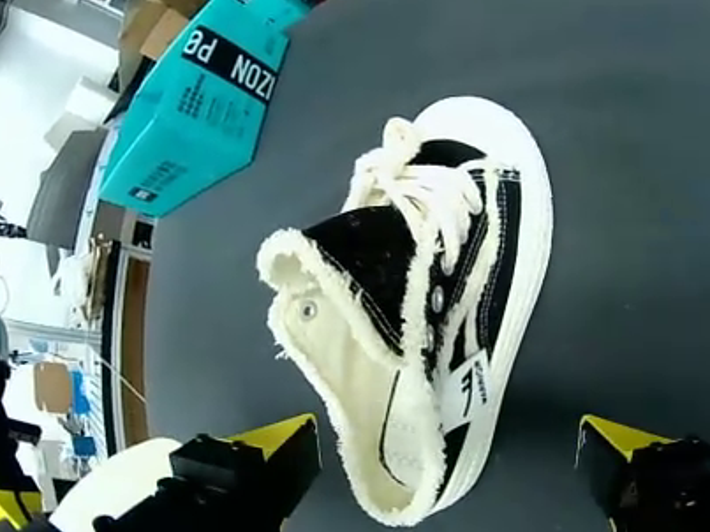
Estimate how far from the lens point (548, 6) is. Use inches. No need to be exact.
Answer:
Roughly 9 inches from the viewpoint.
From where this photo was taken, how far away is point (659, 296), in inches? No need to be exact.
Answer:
The depth is 6 inches.
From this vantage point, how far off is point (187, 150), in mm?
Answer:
I'd say 411 millimetres.
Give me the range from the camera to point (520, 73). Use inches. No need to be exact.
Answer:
Somewhere near 9 inches.
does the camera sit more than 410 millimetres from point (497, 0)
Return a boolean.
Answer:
false
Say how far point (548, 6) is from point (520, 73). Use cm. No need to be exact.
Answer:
The distance is about 9 centimetres.
